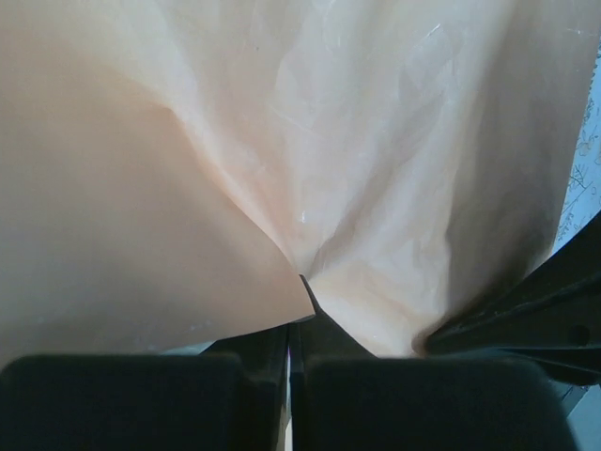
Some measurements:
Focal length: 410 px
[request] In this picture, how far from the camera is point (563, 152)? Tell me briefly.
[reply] The camera sees point (563, 152) at a depth of 9.8 in.
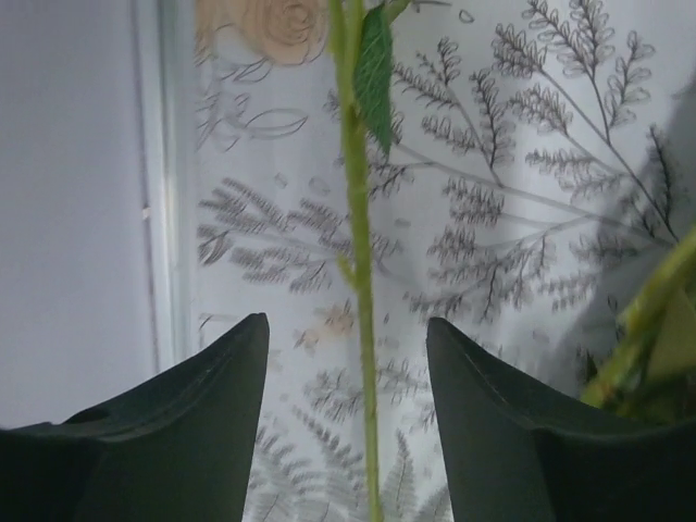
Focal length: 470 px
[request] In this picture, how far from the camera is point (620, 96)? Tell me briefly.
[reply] The camera sees point (620, 96) at a depth of 4.6 in.
